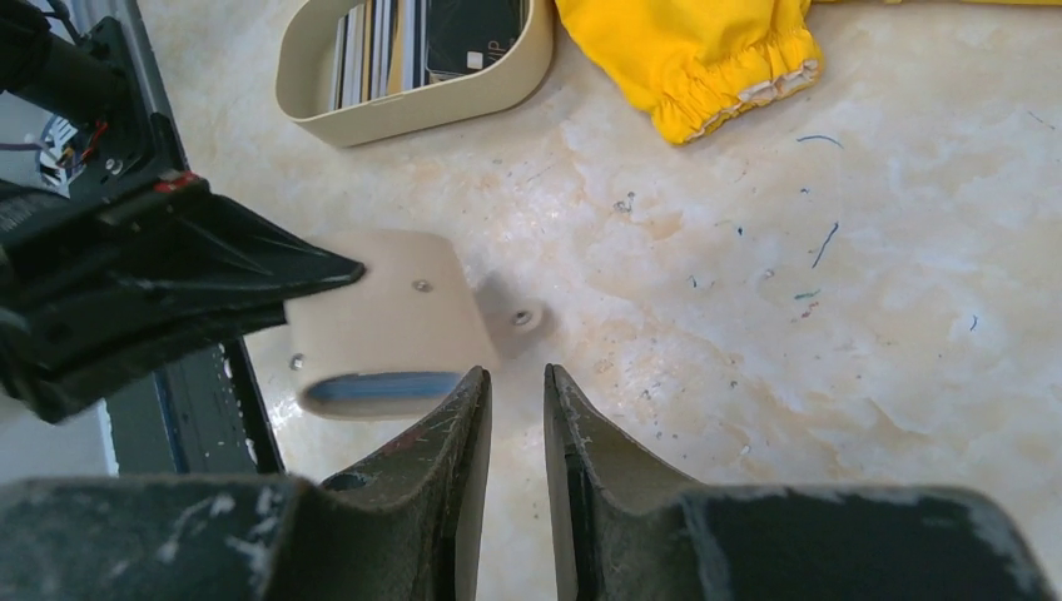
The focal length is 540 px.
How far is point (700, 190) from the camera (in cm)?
28.3
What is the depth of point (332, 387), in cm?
21.4
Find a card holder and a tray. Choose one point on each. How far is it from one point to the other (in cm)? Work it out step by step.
Card holder: at (387, 319), depth ≈ 23.1 cm
Tray: at (413, 107), depth ≈ 32.8 cm
Offset across the image ≈ 12.7 cm
Depth offset = 32.8 - 23.1 = 9.7 cm
Straight-line distance = √(offset across the image² + depth offset²) = √(12.7² + 9.7²) = 16.0 cm
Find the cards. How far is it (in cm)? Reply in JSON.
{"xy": [432, 31], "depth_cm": 32.3}
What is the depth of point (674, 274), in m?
0.279
